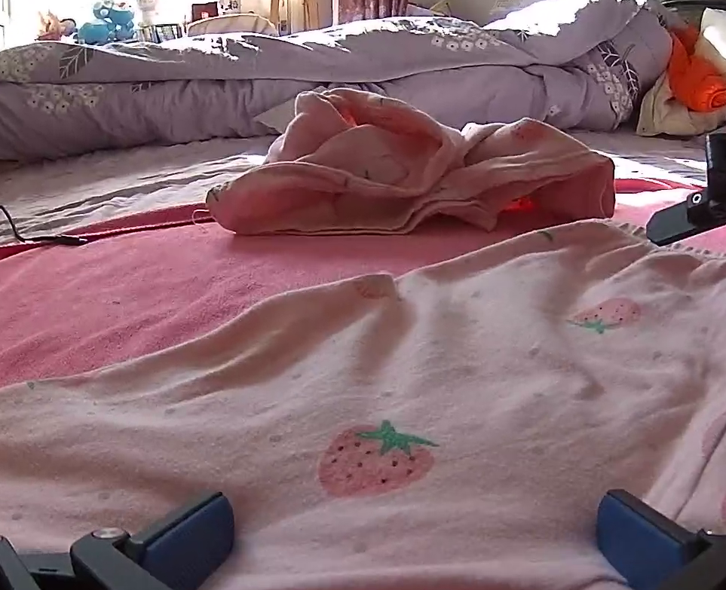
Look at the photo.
When you look at this picture and think about how far things are from the camera, which would you say is nearer, the surface at x=533, y=366 or the pink blanket seen at x=39, y=328? Reply in plain English.
Answer: Between the surface at x=533, y=366 and the pink blanket seen at x=39, y=328, the one that comes first in depth is the surface at x=533, y=366.
camera to the surface at x=117, y=175 longer than camera to the surface at x=361, y=17?
Answer: No.
Report the depth value at the pink strawberry trousers seen at x=378, y=419. Reply in plain English.
Answer: From where the picture was taken, the pink strawberry trousers seen at x=378, y=419 is about 6.8 in away.
